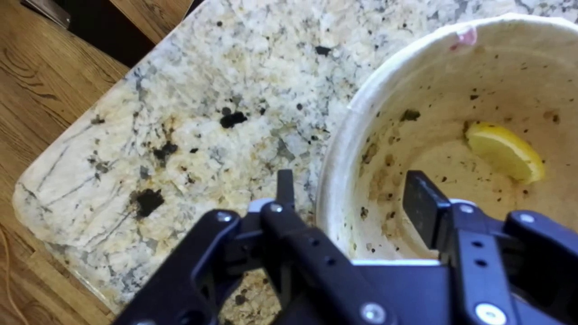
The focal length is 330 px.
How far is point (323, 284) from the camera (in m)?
0.08
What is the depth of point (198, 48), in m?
0.22
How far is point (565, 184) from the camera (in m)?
0.22
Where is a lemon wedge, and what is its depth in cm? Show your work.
Position in the image: (505, 151)
Opposite edges: (468, 126), (541, 178)
Apparent size = sqrt((541 - 468)^2 + (178 - 126)^2) = 90 px
Real size ≈ 5.6 cm
Depth = focal length * real size / apparent size = 330 * 5.6 / 90 = 20.5 cm
